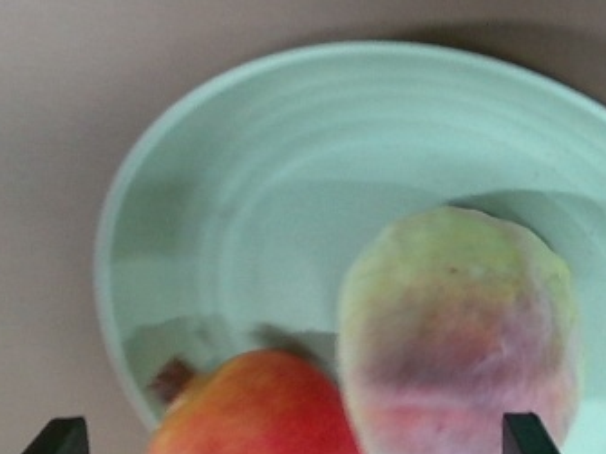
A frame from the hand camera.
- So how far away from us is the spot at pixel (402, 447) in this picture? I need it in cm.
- About 20.5 cm from the camera.
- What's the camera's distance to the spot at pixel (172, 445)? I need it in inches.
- Around 9.7 in.
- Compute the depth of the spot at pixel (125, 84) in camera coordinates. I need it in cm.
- Approximately 25.7 cm.
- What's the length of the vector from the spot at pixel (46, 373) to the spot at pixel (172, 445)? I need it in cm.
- ~13.7 cm
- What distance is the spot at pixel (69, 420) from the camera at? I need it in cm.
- Maybe 15.1 cm.
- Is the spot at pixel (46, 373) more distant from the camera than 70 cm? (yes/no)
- No.
